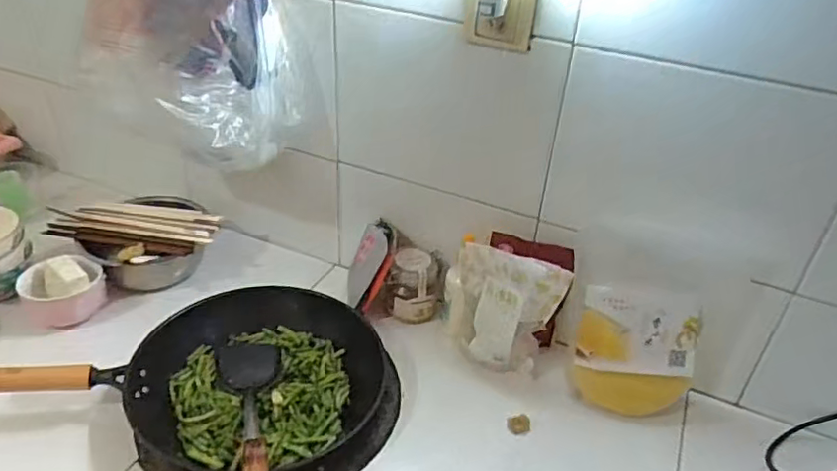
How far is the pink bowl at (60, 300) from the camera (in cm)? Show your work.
Endpoints: (15, 289), (107, 289)
Real size ≈ 14.0 cm
Size in pixels = 107 - 15 = 92 px
Focal length ≈ 610 px
Distance = focal length × real size / size in pixels = 610 × 14.0 / 92 = 92.8 cm
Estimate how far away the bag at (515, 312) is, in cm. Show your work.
Endpoints: (447, 276), (554, 315)
Real size ≈ 16.2 cm
Size in pixels = √((554 - 447)² + (315 - 276)²) = 114 px
Distance = focal length × real size / size in pixels = 610 × 16.2 / 114 = 86.7 cm
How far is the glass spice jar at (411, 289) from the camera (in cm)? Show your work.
Endpoints: (415, 247), (414, 323)
Real size ≈ 11.9 cm
Size in pixels = √((415 - 414)² + (323 - 247)²) = 76 px
Distance = focal length × real size / size in pixels = 610 × 11.9 / 76 = 95.5 cm
